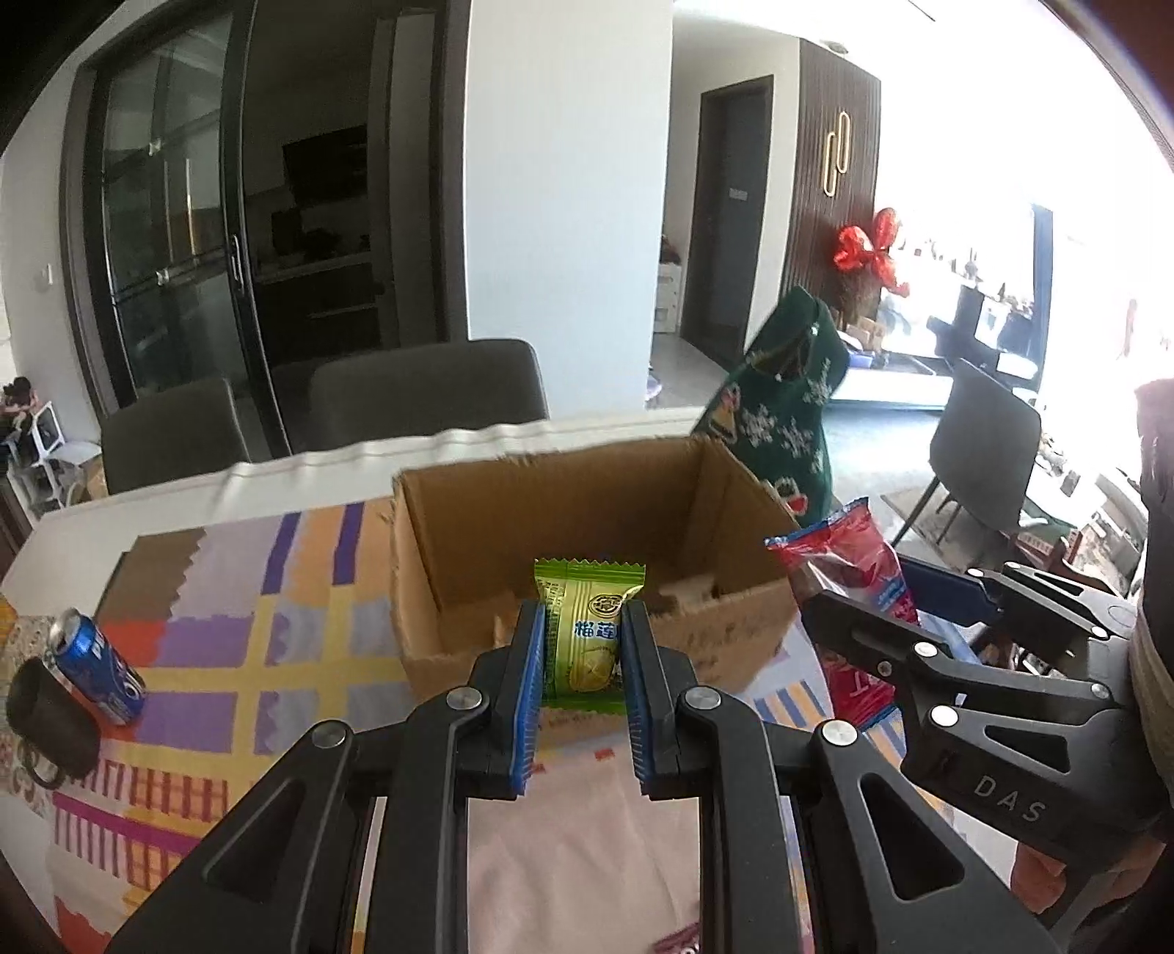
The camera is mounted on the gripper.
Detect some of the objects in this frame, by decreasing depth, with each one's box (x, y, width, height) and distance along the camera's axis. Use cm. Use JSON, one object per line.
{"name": "brown cardboard box", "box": [845, 317, 40, 35], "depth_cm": 214.8}
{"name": "red ribbon bow", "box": [833, 208, 77, 89], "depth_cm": 191.5}
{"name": "gray chair", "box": [310, 339, 238, 111], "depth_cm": 63.1}
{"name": "green Christmas gift bag", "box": [694, 286, 154, 241], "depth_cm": 37.6}
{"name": "brown cardboard box", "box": [391, 437, 406, 308], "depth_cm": 32.5}

